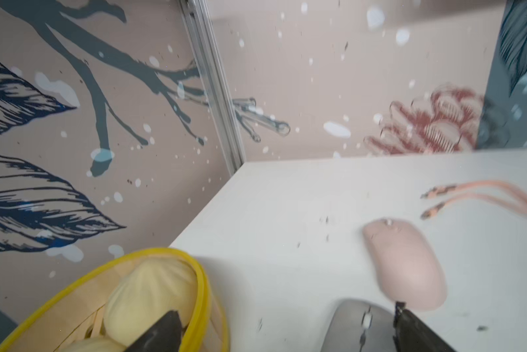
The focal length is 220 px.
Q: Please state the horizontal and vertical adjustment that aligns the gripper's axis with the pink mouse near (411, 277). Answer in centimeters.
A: 11.8 centimeters right / 7.2 centimeters down
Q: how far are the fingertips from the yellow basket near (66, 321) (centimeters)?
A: 23.3 centimeters
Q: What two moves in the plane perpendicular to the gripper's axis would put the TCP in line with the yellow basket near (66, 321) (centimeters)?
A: 20.0 centimeters left / 10.0 centimeters down
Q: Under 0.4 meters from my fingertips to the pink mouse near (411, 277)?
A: yes
